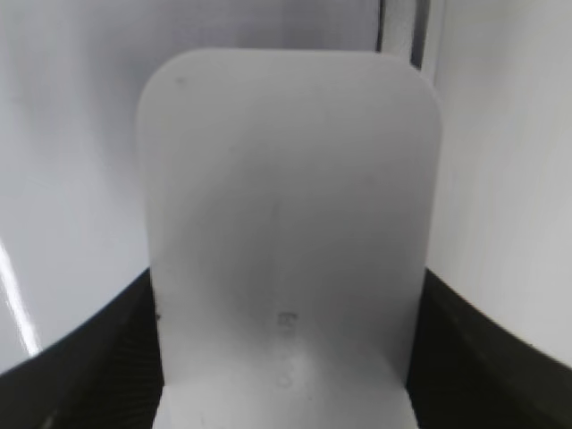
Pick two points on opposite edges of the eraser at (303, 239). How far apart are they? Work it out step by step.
Actual size ≈ 6.1 cm
Opposite edges: (148, 239), (427, 239)
Size in pixels = 427 − 148 = 279 px
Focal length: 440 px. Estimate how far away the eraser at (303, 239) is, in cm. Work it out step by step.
Distance from the camera = focal length × actual size ÷ size in pixels = 440 × 6.1 ÷ 279 = 9.6 cm
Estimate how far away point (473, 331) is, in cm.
8.2
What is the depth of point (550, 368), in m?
0.069
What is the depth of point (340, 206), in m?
0.093
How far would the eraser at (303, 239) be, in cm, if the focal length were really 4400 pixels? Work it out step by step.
Distance from the camera = focal length × actual size ÷ size in pixels = 4400 × 6.1 ÷ 279 = 96.2 cm
